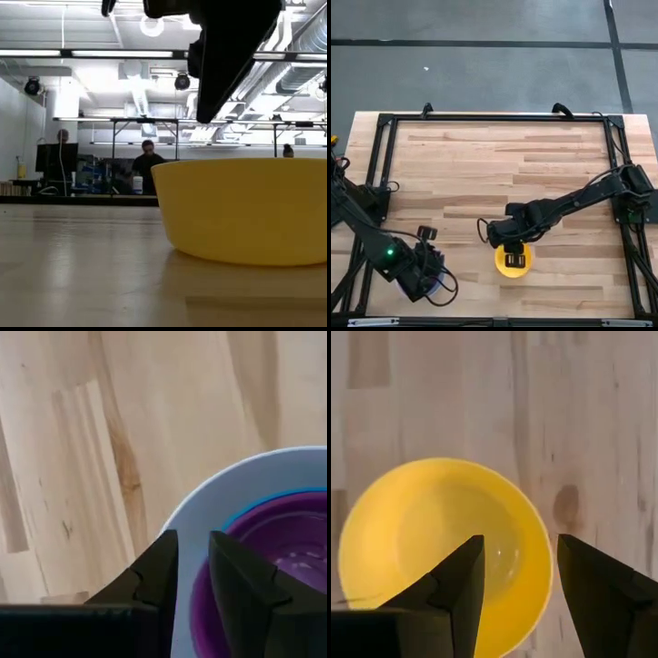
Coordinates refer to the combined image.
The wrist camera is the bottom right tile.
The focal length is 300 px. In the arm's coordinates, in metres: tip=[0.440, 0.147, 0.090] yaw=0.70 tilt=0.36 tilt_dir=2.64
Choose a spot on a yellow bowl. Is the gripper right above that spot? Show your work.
Yellow bowl: pixel (419, 531)
Where the gripper would land: (530, 525)
Error right in the image ≈ -0.080 m
Error up in the image ≈ -0.010 m
Image right, in the arm's axes = (cos(yaw), sin(yaw)) = (cos(0.70), sin(0.70)) = (0.765, 0.644)
Image up, in the arm's axes = (-sin(yaw), cos(yaw)) = (-0.644, 0.765)
Move = error right × image right + error up × image up = -0.080 × (0.765, 0.644) + (-0.010) × (-0.644, 0.765) = (-0.055, -0.059) m
Target = tip + move = (0.440, 0.147) + (-0.055, -0.059) = (0.385, 0.088) m
Distance to move = √((-0.055)² + (-0.059)²) = 0.081 m
Lined up (within 0.02 m)? 0.081 ≥ 0.02, so no
